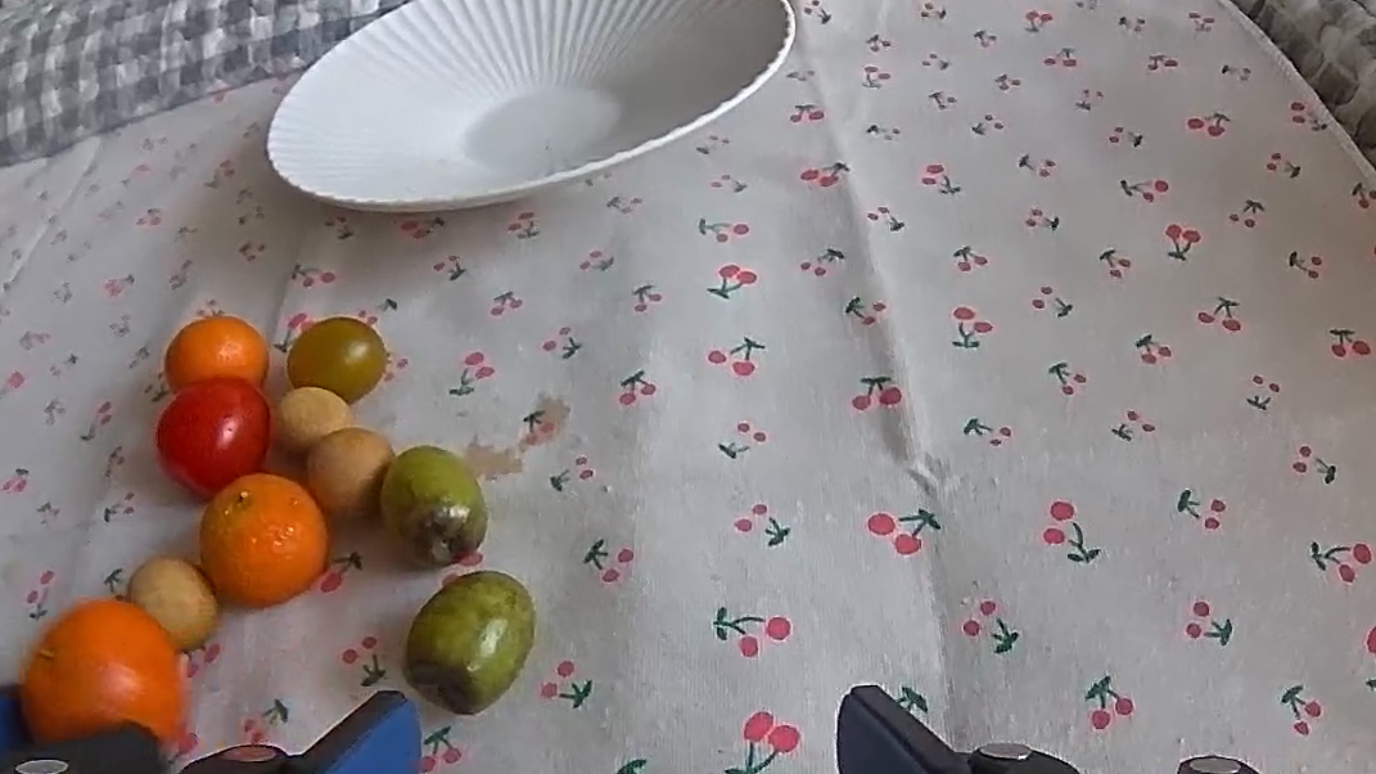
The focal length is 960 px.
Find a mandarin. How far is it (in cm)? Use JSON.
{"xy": [262, 541], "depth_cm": 24.2}
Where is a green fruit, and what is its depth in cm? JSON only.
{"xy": [434, 507], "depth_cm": 24.1}
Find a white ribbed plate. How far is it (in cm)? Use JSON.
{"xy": [505, 82], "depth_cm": 41.0}
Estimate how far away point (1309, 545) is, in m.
0.20
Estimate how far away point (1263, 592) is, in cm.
19.8
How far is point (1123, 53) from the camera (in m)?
0.34
